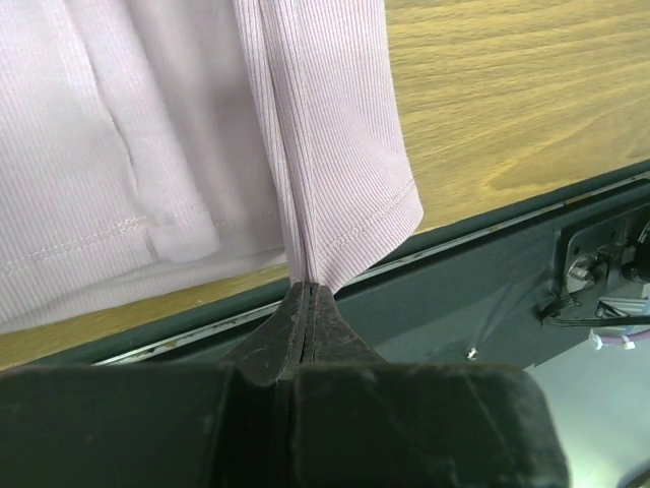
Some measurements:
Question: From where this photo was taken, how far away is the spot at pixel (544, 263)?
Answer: 0.279 metres

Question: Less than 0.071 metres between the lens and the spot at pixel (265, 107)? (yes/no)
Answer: no

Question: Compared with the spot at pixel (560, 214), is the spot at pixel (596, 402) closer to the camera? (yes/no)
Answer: no

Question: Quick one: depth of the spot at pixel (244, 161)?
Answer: 0.154 metres

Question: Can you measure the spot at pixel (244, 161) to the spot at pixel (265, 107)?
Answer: 0.025 metres

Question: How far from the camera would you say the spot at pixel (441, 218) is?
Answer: 0.219 metres

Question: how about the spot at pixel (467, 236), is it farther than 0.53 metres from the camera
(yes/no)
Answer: no

